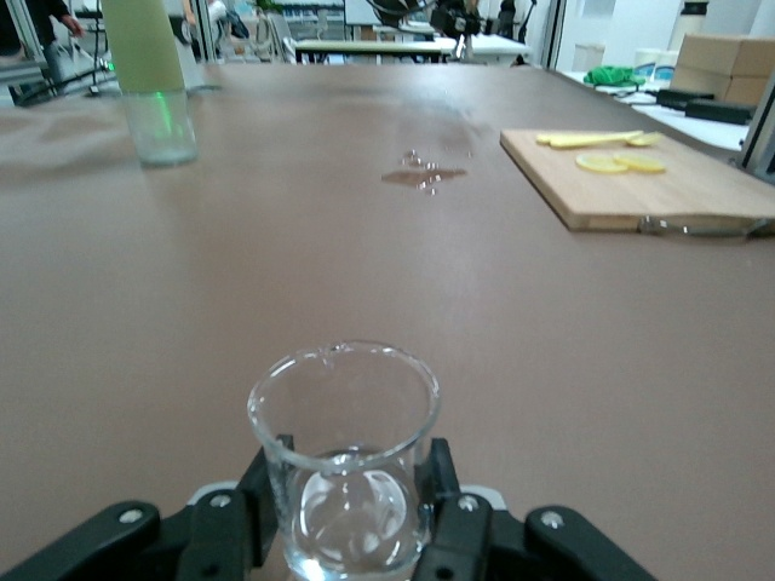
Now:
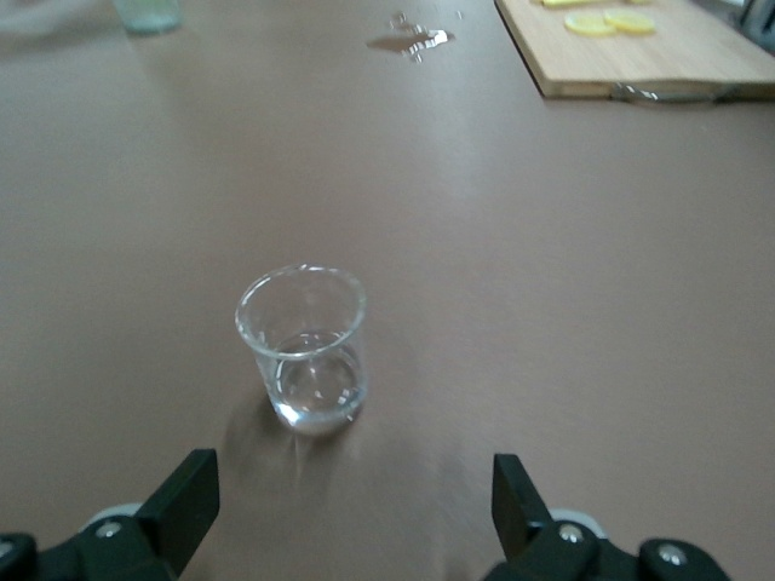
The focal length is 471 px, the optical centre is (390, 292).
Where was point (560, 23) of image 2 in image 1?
[571, 162]
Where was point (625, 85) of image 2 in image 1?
[654, 219]
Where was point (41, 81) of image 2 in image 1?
[44, 207]
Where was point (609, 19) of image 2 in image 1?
[619, 159]
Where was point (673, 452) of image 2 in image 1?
out of view
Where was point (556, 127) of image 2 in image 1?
[590, 260]
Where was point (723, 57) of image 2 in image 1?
[743, 194]
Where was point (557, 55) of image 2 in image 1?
[577, 190]
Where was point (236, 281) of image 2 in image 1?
[228, 445]
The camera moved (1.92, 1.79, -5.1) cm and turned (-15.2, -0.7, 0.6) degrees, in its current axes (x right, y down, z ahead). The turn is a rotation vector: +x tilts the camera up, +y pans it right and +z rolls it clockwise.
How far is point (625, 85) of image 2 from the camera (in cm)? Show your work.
In image 1: (654, 219)
Lens distortion: small
Without the rotation = (654, 219) rotated by (15.2, 0.7, -0.6) degrees = (682, 78)
Shift in x = 682 − 625 = 57 px
Pixels from centre = 682 − 390 = 292 px
Depth = (focal length × move right − pixels from centre × move ahead) / shift = (471 × 1.92 − 292 × (-5.1)) / 57 = (904.32 − (-1489.2)) / 57 = 2393.52 / 57 = 42.0 cm
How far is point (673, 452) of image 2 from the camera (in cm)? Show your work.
In image 1: out of view, so can't triangulate
Depth by eye ≈ 19.6 cm
